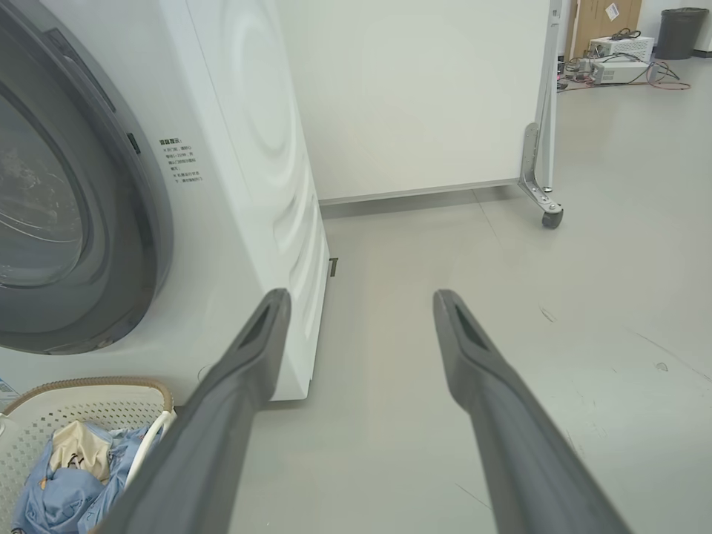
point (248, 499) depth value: 18.3 in.
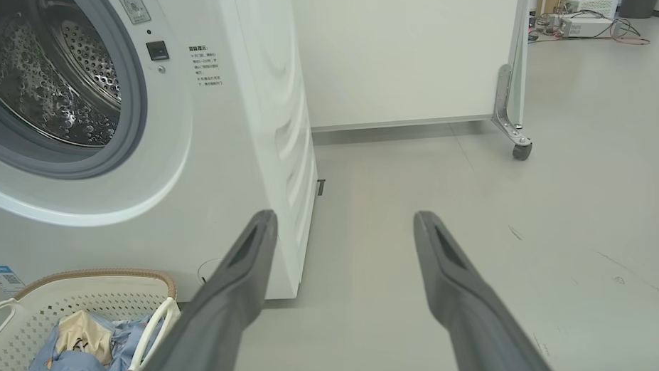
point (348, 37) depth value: 38.1 in.
